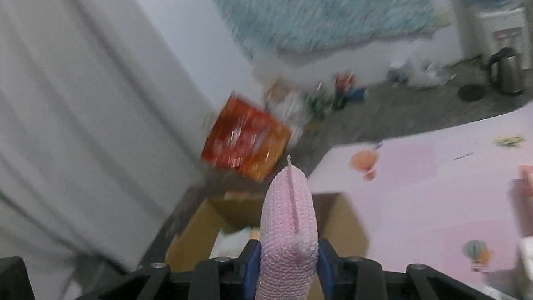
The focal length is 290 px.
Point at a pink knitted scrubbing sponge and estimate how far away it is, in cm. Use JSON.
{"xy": [287, 217], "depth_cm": 12.9}
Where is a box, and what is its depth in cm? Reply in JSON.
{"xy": [231, 213], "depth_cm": 55.2}
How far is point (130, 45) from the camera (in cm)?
125.4
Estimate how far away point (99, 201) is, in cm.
120.5
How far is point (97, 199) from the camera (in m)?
1.20
